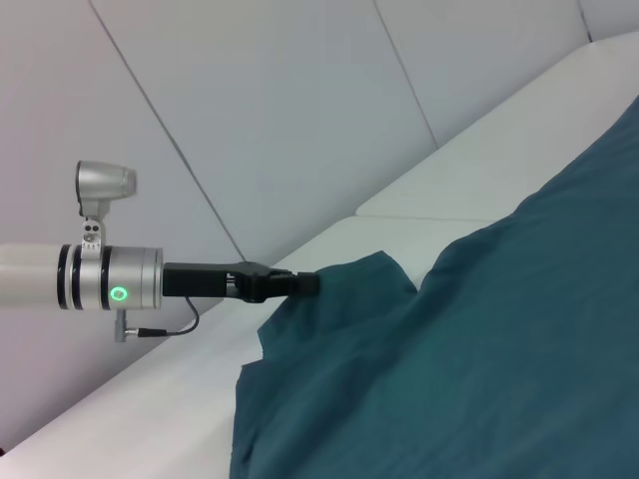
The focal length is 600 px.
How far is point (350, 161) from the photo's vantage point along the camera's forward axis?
97.5 cm

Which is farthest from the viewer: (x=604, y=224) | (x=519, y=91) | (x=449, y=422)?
(x=519, y=91)

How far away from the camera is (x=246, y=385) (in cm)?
56.0

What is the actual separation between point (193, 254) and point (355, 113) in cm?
34.0

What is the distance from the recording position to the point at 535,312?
465 mm

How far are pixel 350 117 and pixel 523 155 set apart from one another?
29.0 cm

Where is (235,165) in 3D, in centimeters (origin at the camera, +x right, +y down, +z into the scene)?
(-13.2, -11.4, 88.8)

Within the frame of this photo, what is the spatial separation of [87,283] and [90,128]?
1.126 feet

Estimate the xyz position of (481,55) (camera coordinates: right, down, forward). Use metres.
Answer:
(0.271, -0.325, 1.057)

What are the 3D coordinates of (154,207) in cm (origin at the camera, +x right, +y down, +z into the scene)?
(-23.8, -4.9, 84.4)

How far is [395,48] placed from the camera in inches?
38.70

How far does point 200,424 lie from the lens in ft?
1.928

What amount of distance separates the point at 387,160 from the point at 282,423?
24.03 inches

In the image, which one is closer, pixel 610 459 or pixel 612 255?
pixel 610 459

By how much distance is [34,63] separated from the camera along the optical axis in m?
0.750

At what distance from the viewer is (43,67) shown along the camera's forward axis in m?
0.756

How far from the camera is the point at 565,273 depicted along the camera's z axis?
0.493 m

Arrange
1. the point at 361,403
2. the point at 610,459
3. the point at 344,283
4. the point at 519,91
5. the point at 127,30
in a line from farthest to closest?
the point at 519,91 > the point at 127,30 > the point at 344,283 > the point at 361,403 > the point at 610,459

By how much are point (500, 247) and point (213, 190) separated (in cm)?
45.1

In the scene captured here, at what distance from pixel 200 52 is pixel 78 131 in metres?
0.196

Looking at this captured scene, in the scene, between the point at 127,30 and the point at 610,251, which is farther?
the point at 127,30

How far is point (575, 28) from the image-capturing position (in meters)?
1.128
